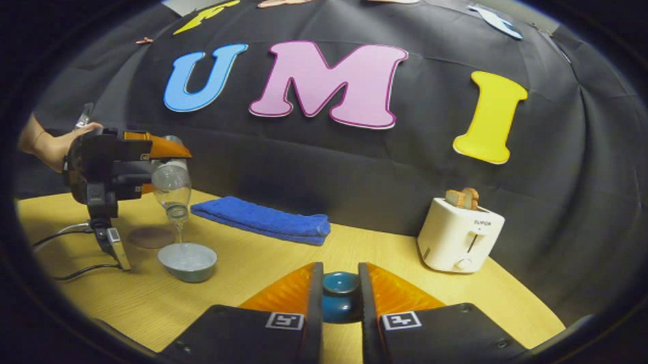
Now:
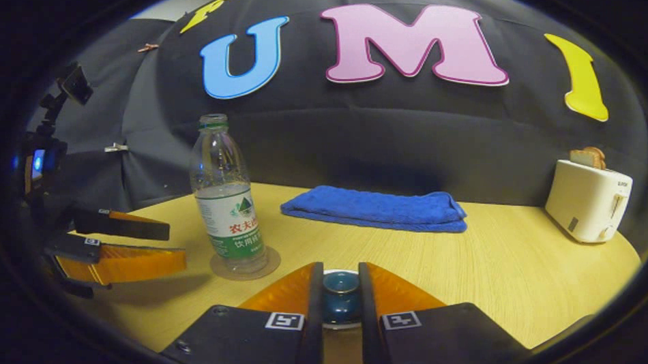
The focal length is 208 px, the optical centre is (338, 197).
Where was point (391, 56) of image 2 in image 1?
[301, 96]
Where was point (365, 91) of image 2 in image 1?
[274, 124]
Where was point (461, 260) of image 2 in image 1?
[301, 264]
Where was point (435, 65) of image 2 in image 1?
[333, 108]
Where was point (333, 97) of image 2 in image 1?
[250, 125]
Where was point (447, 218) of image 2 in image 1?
[307, 233]
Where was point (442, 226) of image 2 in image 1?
[302, 238]
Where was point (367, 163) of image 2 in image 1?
[264, 183]
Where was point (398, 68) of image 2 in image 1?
[302, 108]
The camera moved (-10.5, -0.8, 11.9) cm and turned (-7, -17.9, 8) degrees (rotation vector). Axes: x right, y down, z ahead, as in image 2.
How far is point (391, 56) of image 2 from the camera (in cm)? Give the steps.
In image 1: (301, 96)
Lens distortion: too large to triangulate
Depth ≈ 30.7 cm
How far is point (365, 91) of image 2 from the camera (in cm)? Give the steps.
In image 1: (274, 124)
Lens distortion: too large to triangulate
Depth ≈ 37.5 cm
